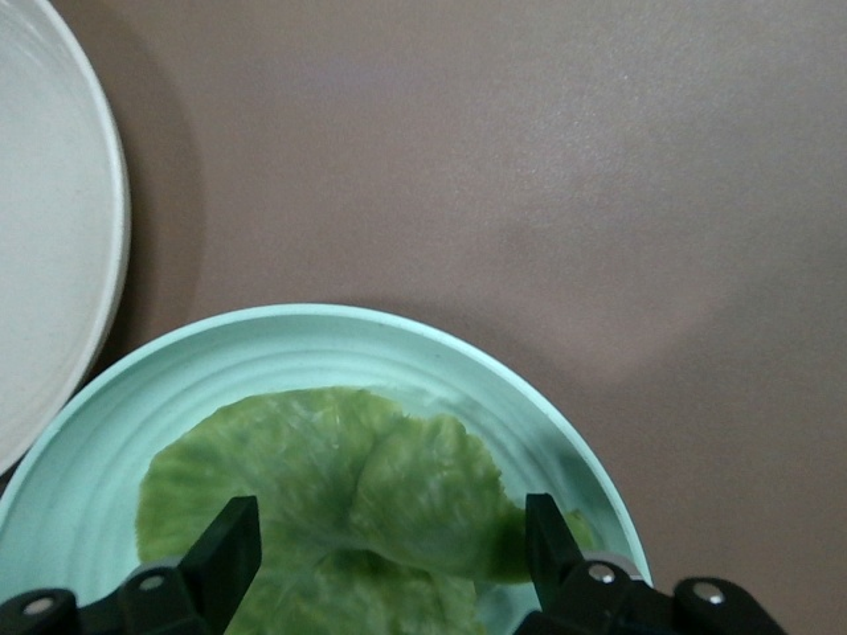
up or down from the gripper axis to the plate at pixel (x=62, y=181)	up
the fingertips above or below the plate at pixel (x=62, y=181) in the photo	below
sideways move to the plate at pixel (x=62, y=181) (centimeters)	left by 11.2
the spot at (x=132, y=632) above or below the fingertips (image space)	below
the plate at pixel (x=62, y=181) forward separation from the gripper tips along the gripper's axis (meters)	0.020
